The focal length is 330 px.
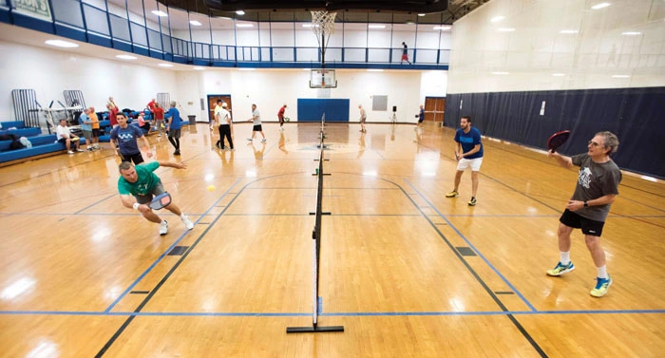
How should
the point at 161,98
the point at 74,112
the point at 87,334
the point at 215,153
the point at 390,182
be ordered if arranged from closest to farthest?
the point at 87,334
the point at 390,182
the point at 215,153
the point at 74,112
the point at 161,98

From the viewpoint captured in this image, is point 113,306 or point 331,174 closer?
point 113,306

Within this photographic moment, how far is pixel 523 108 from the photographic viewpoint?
16484 mm

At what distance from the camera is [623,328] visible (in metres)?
3.46

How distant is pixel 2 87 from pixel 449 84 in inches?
1043

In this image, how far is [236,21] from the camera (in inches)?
1075

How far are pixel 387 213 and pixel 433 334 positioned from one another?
12.0 ft

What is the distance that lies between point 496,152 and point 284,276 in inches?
550

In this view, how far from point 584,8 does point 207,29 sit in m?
26.9

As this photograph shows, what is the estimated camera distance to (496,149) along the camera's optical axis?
16.3 m

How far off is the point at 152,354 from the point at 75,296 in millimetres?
1692

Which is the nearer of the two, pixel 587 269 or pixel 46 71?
pixel 587 269

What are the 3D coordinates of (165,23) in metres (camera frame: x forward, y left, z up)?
(27.14, 13.71, 12.81)

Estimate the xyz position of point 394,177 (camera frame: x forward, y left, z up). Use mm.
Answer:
(10008, -1887, 58)

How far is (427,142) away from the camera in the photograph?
18.0 meters

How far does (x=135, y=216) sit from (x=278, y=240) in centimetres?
327

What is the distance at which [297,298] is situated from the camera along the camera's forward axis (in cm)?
391

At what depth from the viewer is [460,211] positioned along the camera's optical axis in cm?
702

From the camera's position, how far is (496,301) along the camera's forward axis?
3889 millimetres

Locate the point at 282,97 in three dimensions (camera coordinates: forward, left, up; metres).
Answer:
(30.42, 4.60, 7.53)

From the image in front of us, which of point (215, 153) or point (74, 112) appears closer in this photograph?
point (215, 153)

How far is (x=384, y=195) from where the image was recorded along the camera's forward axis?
8.16 meters

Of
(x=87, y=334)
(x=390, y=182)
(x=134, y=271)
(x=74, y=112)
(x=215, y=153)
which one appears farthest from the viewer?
(x=74, y=112)
